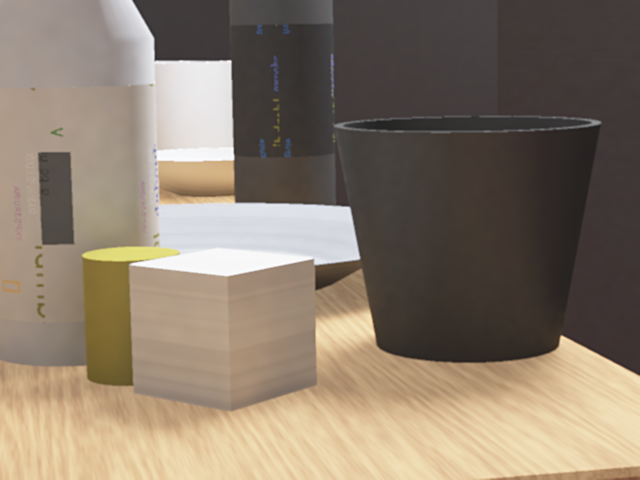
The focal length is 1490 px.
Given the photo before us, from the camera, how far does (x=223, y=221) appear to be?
769 mm

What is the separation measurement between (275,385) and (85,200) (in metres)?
0.096

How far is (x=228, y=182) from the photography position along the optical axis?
1.005m

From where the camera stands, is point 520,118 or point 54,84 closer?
point 54,84

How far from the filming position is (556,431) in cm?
40.6

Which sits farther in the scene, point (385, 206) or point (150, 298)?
point (385, 206)

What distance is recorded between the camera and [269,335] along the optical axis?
445 millimetres

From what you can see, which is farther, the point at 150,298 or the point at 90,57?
the point at 90,57

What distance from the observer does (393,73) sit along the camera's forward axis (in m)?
3.773

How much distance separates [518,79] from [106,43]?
1.135 m

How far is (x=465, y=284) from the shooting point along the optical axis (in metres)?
0.484

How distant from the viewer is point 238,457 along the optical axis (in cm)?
38.6

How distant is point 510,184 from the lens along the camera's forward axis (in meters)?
0.475

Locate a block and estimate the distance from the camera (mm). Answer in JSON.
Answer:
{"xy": [223, 327], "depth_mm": 432}

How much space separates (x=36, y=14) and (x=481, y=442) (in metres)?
0.207

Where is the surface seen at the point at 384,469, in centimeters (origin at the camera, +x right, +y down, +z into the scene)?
(1.6, 5.7, 37.3)

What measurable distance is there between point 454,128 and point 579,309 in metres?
0.918

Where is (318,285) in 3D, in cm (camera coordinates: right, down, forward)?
(-0.1, 1.9, 62.8)
